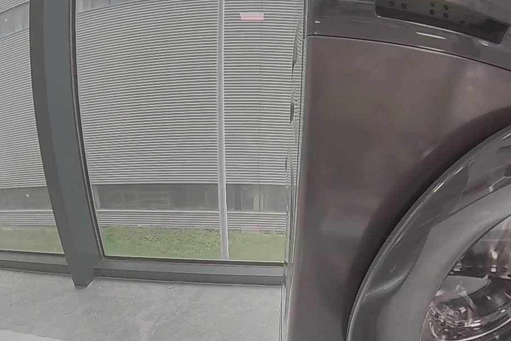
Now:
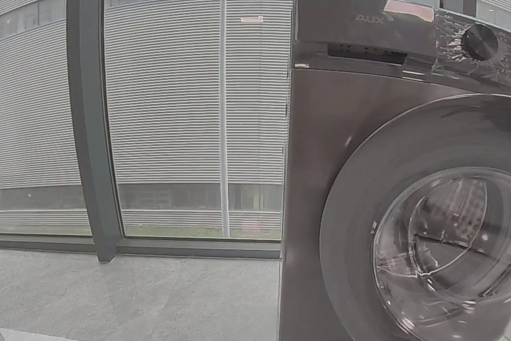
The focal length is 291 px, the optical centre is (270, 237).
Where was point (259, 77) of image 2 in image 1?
[260, 78]
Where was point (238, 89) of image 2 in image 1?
[236, 88]
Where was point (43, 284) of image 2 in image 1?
[13, 314]
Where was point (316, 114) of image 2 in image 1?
[353, 122]
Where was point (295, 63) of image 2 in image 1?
[310, 31]
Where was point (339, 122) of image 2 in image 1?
[392, 136]
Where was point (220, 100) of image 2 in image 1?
[218, 103]
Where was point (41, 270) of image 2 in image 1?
[13, 295]
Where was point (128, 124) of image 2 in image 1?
[103, 128]
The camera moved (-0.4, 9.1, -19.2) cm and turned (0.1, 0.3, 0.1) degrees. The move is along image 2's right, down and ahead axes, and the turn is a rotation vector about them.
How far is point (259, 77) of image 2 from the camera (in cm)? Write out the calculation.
In image 1: (260, 78)
Lens distortion: too large to triangulate
Depth by eye: about 105.3 cm
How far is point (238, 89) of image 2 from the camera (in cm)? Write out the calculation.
In image 1: (236, 88)
Lens distortion: too large to triangulate
Depth by eye: about 107.4 cm
